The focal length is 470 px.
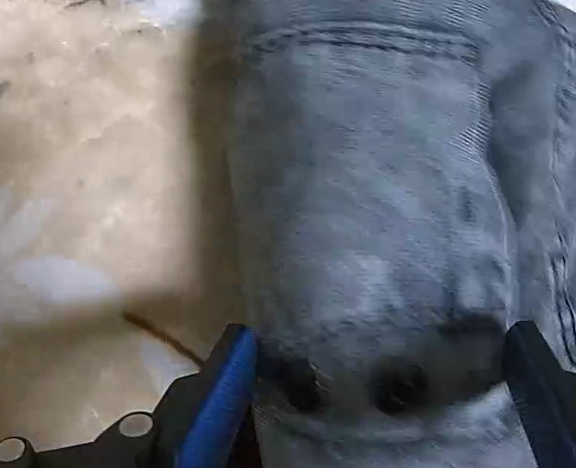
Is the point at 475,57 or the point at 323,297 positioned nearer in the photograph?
the point at 323,297

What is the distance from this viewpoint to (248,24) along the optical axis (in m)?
0.146

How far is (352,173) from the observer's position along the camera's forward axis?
0.125 metres

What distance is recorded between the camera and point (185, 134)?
0.568 ft

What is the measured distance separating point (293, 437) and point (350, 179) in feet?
0.236

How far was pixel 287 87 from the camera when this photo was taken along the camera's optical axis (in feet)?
0.446

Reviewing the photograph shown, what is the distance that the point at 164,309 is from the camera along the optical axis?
6.42 inches

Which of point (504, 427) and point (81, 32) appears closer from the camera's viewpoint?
point (504, 427)

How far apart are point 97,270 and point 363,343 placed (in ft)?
0.321

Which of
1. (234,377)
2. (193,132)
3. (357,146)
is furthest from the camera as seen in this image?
(193,132)

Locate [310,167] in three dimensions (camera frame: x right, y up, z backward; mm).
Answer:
(6, 18, -128)

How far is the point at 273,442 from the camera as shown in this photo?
125mm

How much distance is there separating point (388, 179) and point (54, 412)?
140 mm

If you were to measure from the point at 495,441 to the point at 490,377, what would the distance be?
20 millimetres

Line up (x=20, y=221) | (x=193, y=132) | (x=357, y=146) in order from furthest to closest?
(x=193, y=132), (x=20, y=221), (x=357, y=146)

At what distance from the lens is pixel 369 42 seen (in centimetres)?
13.5

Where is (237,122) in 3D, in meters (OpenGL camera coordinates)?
(-0.017, 0.036, -0.150)

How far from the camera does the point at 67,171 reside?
15.8 centimetres

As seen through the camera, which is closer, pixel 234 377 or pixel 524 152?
pixel 234 377

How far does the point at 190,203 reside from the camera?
171 millimetres

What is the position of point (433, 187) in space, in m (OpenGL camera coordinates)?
(0.040, 0.013, -0.123)

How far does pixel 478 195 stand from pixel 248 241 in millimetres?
69
